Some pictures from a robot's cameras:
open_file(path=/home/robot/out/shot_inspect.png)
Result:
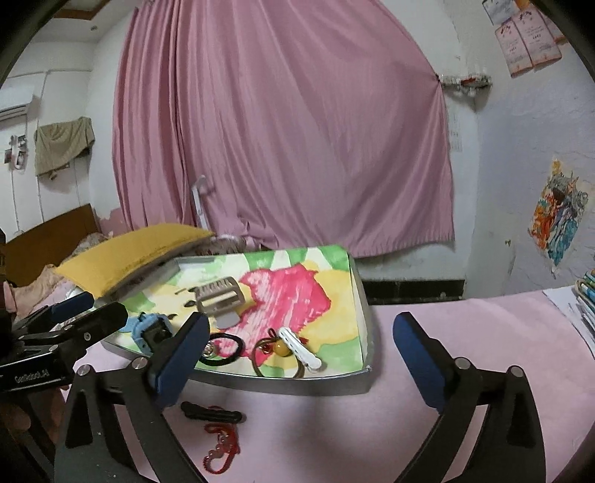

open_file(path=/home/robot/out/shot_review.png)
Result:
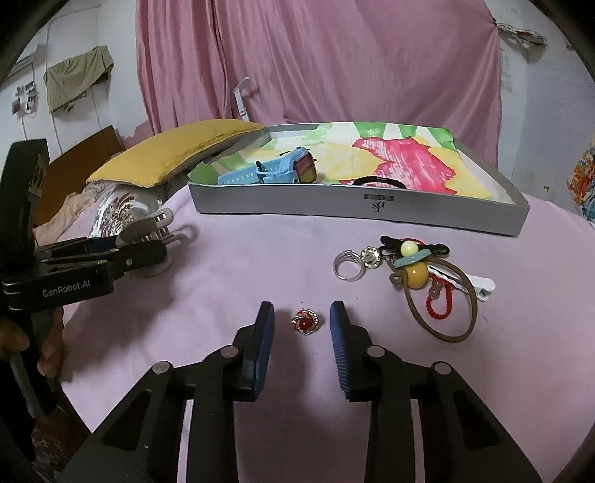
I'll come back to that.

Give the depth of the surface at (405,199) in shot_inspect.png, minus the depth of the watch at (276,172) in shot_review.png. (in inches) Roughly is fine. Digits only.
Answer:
37
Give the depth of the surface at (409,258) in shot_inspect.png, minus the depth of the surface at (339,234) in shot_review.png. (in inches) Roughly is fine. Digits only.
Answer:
44
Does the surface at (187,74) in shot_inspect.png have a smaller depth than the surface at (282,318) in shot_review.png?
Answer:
no
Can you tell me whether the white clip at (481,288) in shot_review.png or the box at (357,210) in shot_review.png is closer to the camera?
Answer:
white clip
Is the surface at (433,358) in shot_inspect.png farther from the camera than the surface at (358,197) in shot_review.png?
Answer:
no
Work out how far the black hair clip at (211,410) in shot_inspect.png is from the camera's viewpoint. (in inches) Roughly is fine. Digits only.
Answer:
6
